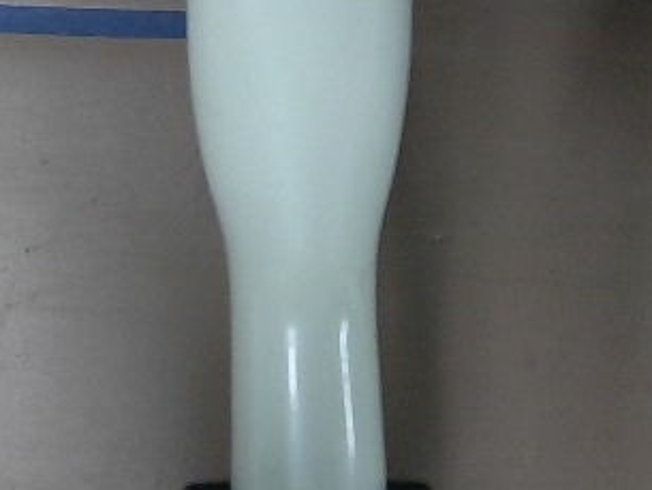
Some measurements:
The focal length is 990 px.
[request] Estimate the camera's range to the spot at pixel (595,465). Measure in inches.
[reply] 15.6 inches.
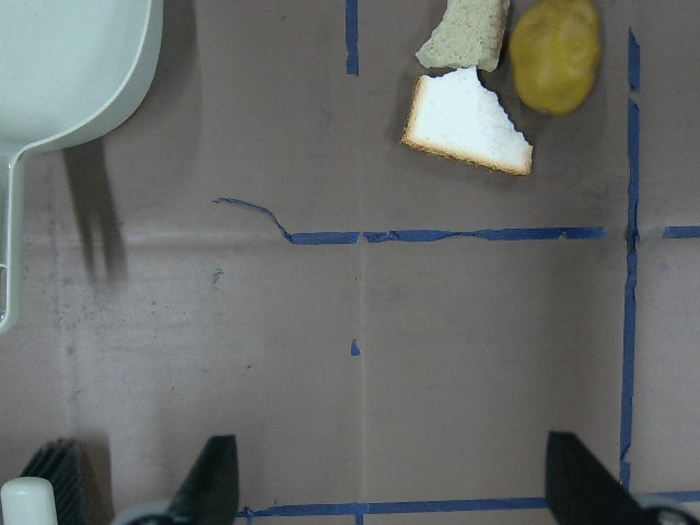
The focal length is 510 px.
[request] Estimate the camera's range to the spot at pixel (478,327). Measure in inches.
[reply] 17.3 inches.
